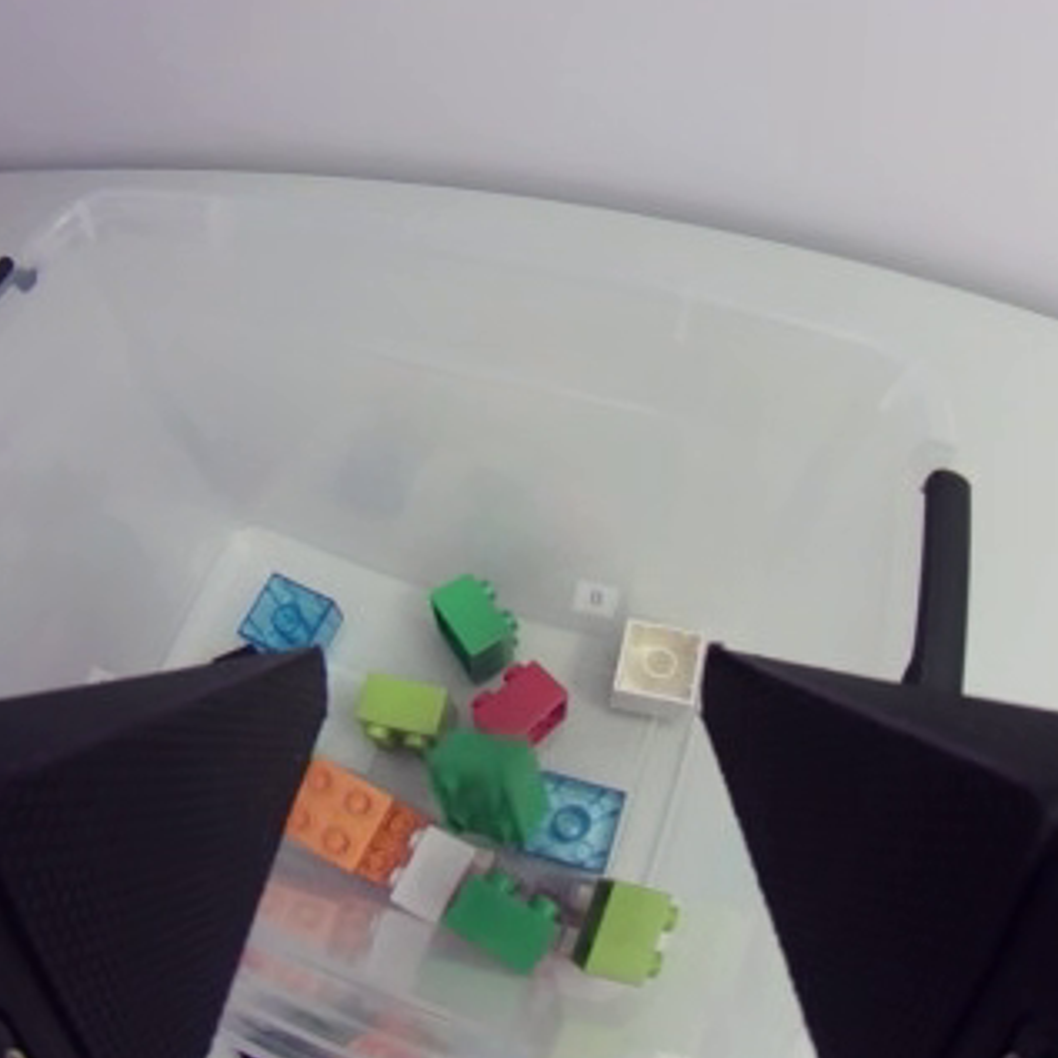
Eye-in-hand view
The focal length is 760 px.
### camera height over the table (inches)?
12.0 in

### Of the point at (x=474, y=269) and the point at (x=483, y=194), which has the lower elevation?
the point at (x=483, y=194)

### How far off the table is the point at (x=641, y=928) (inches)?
2.6 in

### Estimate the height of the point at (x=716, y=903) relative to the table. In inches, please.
0.0 in

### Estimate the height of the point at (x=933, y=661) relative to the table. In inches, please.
7.1 in

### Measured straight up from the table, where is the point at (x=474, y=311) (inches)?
6.2 in

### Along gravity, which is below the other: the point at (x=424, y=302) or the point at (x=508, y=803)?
the point at (x=508, y=803)

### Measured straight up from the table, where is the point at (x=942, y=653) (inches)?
7.1 in

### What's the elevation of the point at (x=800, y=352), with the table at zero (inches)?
6.7 in

